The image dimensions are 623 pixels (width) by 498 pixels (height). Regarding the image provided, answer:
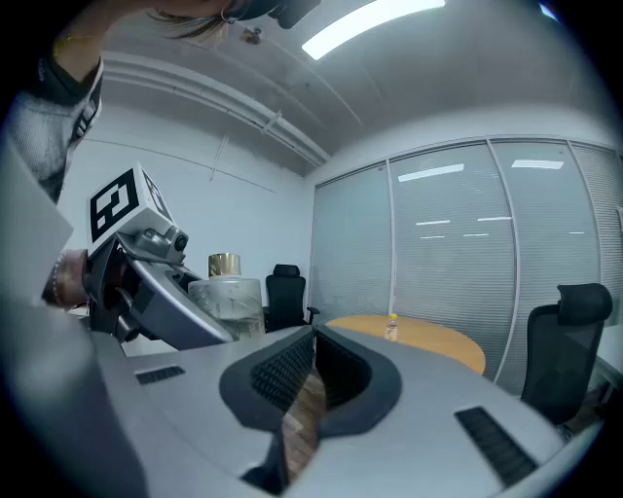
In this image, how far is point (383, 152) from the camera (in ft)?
4.73

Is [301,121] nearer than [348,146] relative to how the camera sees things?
No

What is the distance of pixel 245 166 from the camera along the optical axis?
64.54 inches

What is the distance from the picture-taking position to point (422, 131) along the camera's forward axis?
3.686 feet

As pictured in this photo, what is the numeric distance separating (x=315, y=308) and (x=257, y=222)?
1269 mm

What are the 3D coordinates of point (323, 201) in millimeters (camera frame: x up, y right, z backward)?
(676, 136, -1976)

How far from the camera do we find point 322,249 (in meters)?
1.89

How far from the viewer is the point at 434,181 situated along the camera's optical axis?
1.07 m

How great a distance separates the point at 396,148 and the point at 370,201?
0.71 metres

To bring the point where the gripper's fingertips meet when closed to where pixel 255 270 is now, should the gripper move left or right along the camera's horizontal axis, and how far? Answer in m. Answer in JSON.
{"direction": "left", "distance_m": 0.692}

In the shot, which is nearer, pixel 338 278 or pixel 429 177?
pixel 429 177

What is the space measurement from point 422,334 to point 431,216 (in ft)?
3.19

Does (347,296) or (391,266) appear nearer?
(391,266)

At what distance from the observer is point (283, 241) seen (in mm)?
1991

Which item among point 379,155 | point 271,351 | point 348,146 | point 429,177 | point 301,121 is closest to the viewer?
point 271,351

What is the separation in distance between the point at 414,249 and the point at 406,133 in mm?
1337

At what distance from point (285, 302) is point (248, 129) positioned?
2.44 metres

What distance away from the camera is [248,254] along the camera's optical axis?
1.65 meters

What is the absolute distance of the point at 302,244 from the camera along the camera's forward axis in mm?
2135

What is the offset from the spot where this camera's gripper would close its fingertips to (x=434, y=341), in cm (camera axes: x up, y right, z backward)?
(-48.6, 71.9, -53.3)

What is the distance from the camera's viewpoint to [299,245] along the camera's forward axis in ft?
7.11

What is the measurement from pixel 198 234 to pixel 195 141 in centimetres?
111.9

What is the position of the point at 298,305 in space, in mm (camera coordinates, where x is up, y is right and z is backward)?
(-718, -201, -1837)

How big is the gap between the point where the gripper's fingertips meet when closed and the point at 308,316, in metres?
1.97

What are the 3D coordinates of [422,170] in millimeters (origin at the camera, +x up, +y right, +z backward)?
(785, 1068, -1145)

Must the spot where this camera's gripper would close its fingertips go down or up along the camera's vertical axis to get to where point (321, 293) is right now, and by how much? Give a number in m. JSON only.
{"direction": "down", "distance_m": 0.489}

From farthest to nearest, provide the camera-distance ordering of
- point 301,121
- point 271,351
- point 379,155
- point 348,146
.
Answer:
point 301,121 → point 348,146 → point 379,155 → point 271,351
